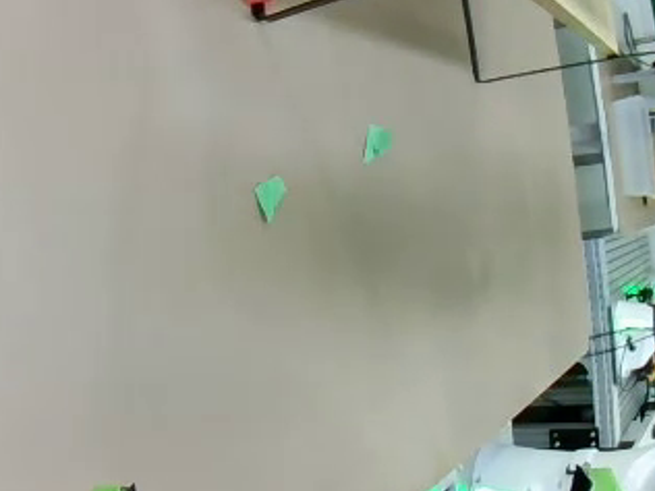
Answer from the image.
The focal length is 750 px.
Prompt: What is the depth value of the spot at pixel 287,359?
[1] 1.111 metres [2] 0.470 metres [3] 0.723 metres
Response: [2]

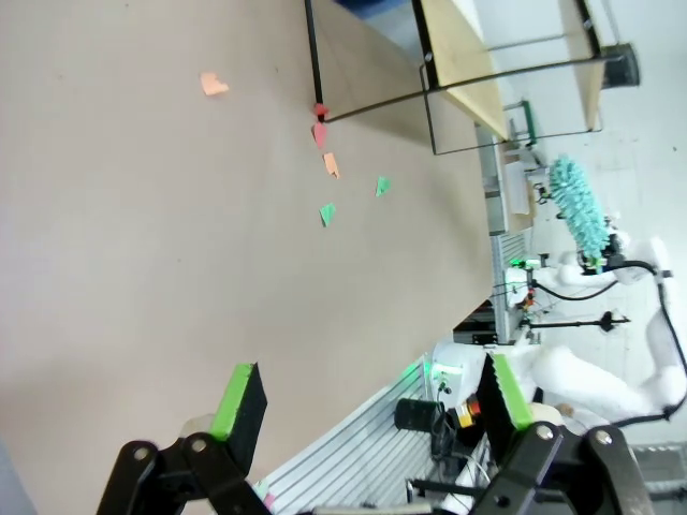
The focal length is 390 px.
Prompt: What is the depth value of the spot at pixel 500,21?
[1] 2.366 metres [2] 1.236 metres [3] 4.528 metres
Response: [1]

